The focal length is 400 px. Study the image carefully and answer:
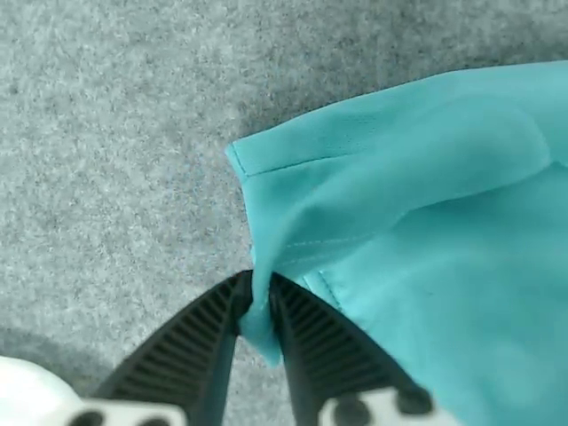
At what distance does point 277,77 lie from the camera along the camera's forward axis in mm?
180

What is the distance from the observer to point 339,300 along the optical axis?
17.6 cm

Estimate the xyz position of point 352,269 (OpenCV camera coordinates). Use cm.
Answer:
(3.0, 2.4, 17.2)

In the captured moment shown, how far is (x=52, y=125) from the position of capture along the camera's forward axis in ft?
0.66

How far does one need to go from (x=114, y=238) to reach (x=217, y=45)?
0.11 m

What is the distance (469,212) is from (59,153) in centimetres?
19.4

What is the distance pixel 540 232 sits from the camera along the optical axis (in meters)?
0.16

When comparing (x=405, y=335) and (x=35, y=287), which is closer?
(x=405, y=335)

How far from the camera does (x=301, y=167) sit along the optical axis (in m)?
0.16

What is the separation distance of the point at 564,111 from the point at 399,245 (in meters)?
0.08

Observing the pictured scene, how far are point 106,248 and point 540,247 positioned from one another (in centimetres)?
19.7

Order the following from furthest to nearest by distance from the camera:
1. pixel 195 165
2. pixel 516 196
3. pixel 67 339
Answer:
pixel 67 339
pixel 195 165
pixel 516 196

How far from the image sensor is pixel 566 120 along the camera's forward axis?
0.14m

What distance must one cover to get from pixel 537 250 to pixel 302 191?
9.5 centimetres

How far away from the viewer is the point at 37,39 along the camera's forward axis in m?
0.19

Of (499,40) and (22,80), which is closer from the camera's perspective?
(499,40)

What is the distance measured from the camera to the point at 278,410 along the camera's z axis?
7.94 inches

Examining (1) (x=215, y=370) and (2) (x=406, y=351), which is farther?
(2) (x=406, y=351)

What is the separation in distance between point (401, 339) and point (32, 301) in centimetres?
19.1

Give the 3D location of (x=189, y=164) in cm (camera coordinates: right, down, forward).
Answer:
(-4.5, -2.4, 19.3)

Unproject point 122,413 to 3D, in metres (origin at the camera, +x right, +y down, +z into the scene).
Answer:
(-0.029, 0.036, 0.072)

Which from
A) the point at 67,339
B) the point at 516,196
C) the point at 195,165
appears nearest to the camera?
the point at 516,196

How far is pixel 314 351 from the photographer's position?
0.314 ft
